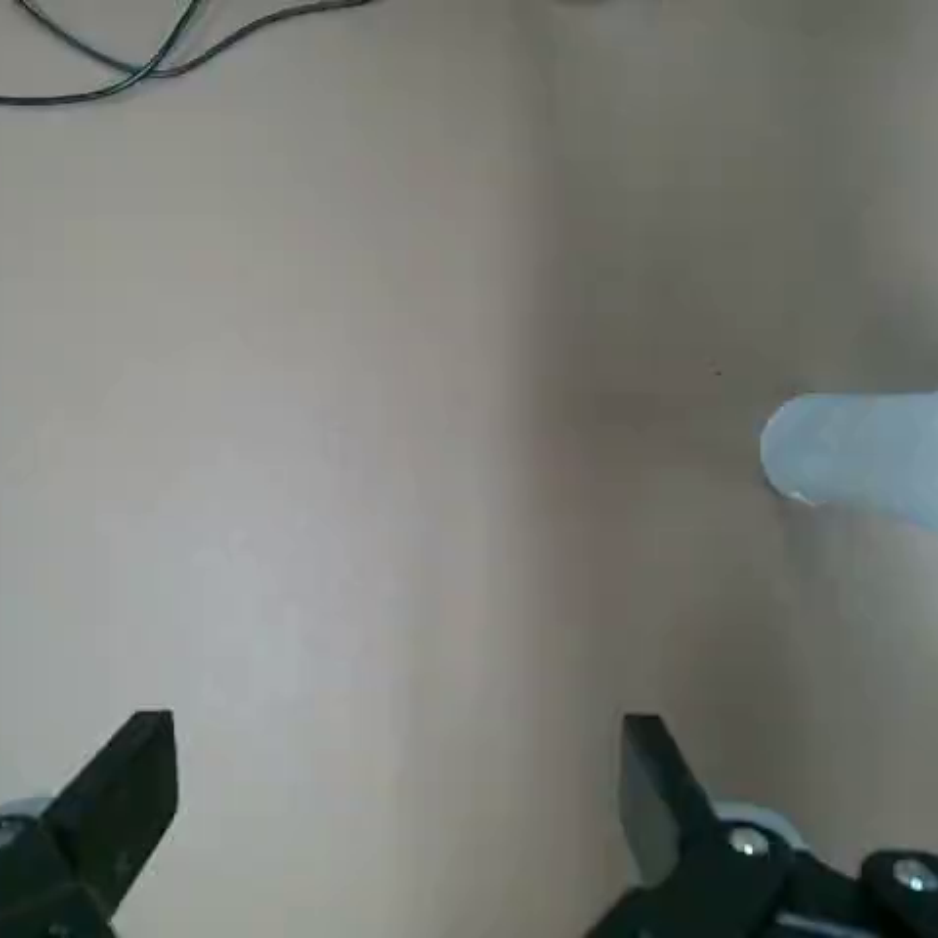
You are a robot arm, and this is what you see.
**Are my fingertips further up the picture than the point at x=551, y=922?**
yes

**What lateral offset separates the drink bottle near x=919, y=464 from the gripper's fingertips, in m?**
right 0.263

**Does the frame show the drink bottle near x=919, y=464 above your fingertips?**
yes

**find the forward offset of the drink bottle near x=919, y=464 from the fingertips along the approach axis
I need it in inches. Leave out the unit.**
10.3

